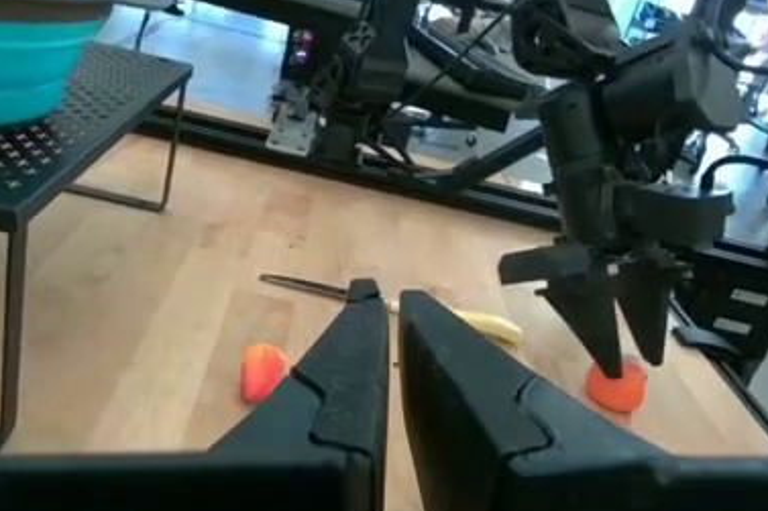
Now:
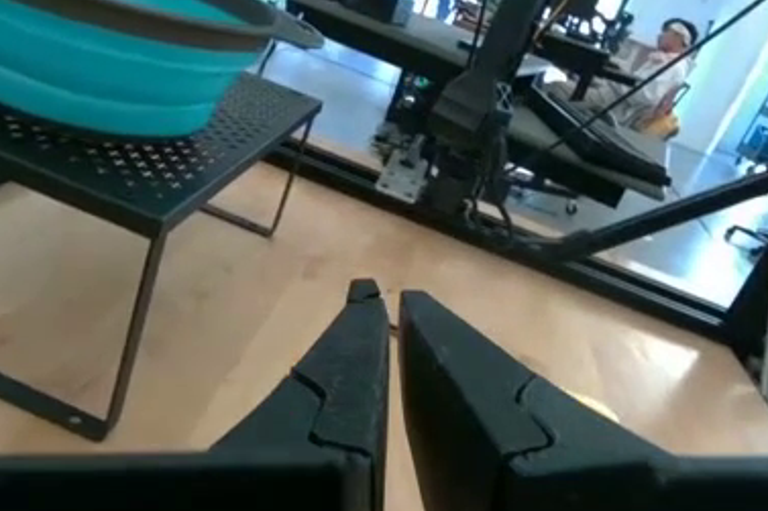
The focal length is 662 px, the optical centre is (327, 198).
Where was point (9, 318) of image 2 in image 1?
out of view
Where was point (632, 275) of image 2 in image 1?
[525, 194]
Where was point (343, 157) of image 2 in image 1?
[226, 119]
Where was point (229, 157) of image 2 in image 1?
[90, 135]
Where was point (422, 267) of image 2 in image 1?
[322, 218]
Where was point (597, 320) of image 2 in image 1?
[496, 242]
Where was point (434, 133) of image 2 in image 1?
[321, 83]
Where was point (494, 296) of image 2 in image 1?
[395, 235]
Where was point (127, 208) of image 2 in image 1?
out of view
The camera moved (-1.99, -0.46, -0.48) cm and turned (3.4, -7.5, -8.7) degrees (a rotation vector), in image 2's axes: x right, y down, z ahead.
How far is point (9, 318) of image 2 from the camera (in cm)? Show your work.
Same point in image 1: out of view, so can't triangulate
Depth by eye ≈ 40.1 cm
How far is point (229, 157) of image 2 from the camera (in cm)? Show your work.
Same point in image 1: (90, 135)
Lens distortion: small
With the camera's turn undone = (90, 135) rotated by (-3.4, 7.5, 8.7) degrees = (193, 149)
Shift in x = 193 − 229 = -36 px
Pixels from centre = 193 − 327 = -134 px
Depth = (focal length × move right − pixels from centre × move ahead) / shift = (662 × (-1.99) − (-134) × (-0.48)) / (-36) = (-1317.38 − 64.32) / (-36) = -1381.7 / (-36) = 38.4 cm
